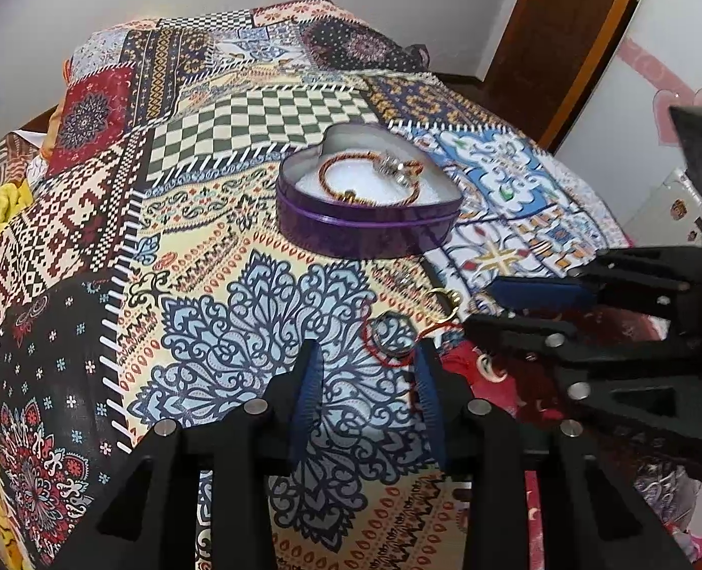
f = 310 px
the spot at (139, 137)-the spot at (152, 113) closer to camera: spot at (139, 137)
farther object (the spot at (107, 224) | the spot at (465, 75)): spot at (465, 75)
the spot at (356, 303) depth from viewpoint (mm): 147
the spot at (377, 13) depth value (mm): 1155
